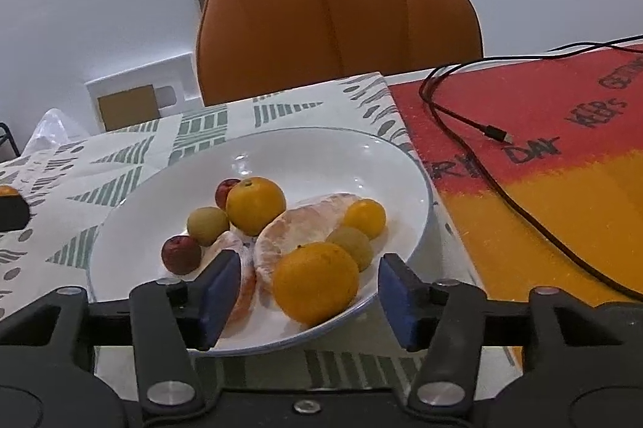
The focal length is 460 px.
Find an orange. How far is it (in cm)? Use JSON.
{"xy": [316, 282], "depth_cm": 20.2}
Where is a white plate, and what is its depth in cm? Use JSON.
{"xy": [312, 163], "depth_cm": 32.6}
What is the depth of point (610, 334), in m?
0.066
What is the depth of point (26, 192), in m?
0.436
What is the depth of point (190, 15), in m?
1.610
